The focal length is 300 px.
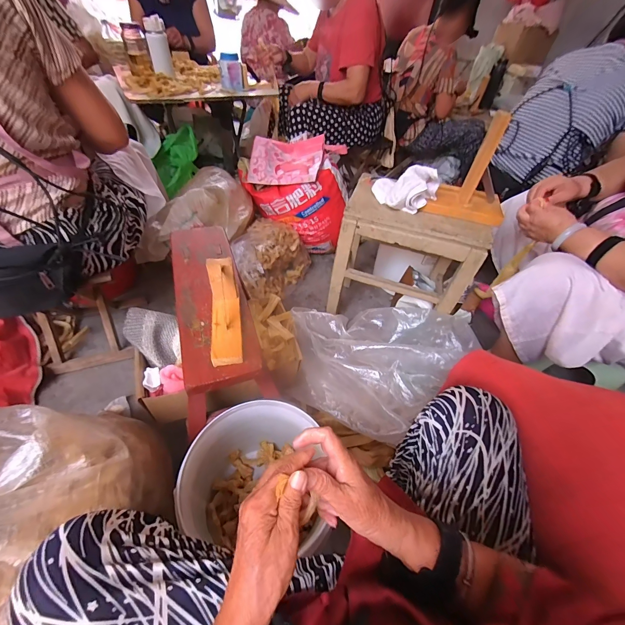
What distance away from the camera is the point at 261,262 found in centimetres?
105.9

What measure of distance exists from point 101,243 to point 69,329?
1.445 feet

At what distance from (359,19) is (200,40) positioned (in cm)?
94.5

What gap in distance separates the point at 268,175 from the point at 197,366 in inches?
32.99

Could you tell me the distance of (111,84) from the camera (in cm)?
114.3

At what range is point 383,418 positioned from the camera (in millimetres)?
695

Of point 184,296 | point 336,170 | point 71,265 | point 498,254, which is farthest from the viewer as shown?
point 336,170

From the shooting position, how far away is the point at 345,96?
1.170 m

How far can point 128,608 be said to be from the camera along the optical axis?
28.1 centimetres

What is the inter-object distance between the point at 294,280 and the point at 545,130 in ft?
3.204

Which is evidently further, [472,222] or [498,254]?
[498,254]

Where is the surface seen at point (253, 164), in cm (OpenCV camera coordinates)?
(-21.4, -53.3, 107.5)

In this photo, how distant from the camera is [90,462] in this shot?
16.46 inches

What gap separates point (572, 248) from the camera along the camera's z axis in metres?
0.628

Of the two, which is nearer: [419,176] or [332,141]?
[419,176]

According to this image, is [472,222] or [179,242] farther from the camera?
[472,222]

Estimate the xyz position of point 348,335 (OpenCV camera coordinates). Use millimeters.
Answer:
(98, 64, 820)

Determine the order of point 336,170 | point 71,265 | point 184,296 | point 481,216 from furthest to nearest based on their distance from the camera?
point 336,170
point 481,216
point 71,265
point 184,296

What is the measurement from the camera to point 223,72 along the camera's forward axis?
115.8cm

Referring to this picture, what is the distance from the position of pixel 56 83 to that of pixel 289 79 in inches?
47.46

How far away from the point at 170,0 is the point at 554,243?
188.0 centimetres

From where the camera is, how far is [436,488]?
1.299ft

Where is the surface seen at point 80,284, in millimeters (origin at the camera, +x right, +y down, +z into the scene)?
(-506, -60, 649)
